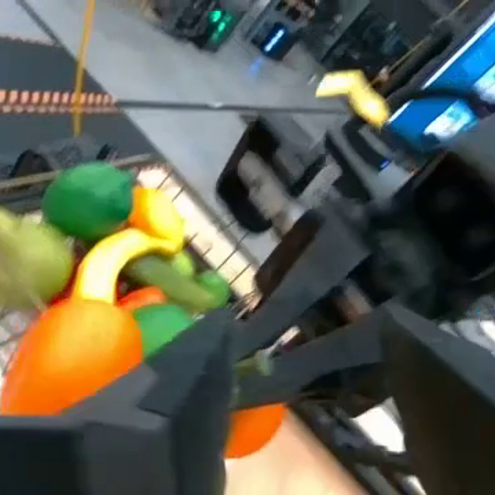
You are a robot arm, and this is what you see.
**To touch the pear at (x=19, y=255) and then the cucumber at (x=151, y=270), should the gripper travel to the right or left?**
Right.

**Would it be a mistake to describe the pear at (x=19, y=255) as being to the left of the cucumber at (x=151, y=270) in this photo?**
No.

